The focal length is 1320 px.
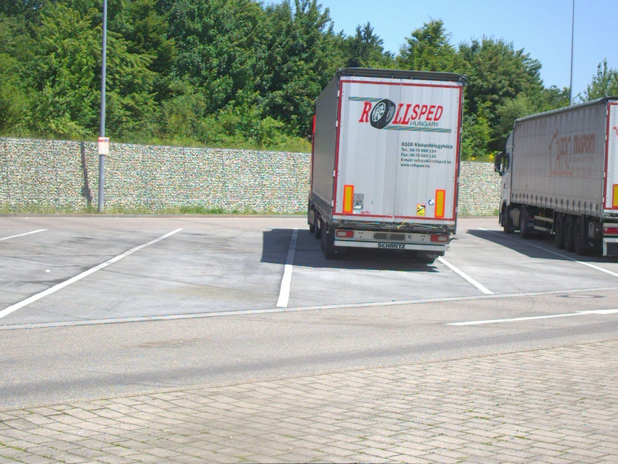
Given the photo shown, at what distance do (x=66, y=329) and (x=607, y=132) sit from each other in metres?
20.8

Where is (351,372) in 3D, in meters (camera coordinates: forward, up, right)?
(11.46, -1.21, 0.37)

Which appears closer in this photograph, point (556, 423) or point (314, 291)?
point (556, 423)

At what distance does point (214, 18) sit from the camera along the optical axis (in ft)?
190

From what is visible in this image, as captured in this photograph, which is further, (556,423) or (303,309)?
(303,309)

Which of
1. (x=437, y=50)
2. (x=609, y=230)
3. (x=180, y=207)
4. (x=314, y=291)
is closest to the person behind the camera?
(x=314, y=291)

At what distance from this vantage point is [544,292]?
23.3 metres

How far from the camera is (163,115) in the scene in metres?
55.2

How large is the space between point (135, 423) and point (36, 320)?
849cm

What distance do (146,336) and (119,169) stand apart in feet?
115

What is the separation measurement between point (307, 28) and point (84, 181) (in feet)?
56.0

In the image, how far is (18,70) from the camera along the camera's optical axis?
49.7 metres

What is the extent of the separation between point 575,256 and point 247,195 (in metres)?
21.8

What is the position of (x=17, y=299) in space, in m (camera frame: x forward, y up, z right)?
(18.54, -0.94, -4.08)

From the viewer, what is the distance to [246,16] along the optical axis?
58974mm

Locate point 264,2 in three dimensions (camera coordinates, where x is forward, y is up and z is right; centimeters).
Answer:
(5914, 1016, -200)

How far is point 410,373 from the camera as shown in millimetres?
10581

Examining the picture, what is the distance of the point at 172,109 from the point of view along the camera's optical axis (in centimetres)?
5446

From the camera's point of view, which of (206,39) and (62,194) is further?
(206,39)

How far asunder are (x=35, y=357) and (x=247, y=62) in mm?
45962

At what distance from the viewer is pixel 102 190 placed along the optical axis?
48531 millimetres

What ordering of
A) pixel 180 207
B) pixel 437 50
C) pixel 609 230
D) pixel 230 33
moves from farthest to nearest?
1. pixel 437 50
2. pixel 230 33
3. pixel 180 207
4. pixel 609 230

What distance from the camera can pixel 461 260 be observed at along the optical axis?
30817mm
